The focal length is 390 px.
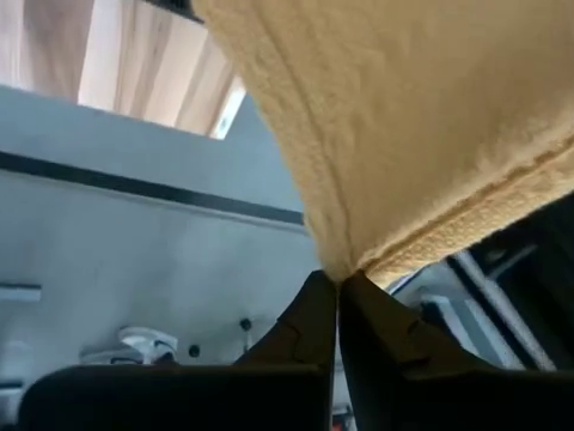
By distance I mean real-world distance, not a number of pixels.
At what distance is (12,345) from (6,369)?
0.833 feet

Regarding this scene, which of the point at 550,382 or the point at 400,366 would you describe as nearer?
the point at 550,382

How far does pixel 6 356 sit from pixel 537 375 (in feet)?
8.08

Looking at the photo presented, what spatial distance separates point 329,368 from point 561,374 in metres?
0.03

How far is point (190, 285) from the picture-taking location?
1.93 metres

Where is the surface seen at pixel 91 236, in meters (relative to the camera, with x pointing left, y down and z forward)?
(0.775, 0.083, 1.528)

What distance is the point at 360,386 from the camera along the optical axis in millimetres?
76

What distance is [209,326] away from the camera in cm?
225.3

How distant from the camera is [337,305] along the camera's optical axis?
8.3 centimetres

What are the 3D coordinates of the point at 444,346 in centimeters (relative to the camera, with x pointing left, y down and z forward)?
(-2.5, 2.1, 6.2)

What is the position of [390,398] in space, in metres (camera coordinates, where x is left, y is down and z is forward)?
(-0.016, 0.028, 0.058)

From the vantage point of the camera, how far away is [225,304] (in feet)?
7.02

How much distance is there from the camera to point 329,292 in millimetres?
86

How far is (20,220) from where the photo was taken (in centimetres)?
138.1

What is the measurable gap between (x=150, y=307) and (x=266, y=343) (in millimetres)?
2078

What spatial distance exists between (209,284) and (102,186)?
778mm

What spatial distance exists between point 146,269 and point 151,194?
0.45m

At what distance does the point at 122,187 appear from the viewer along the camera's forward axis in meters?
1.43

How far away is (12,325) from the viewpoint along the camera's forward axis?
5.765ft
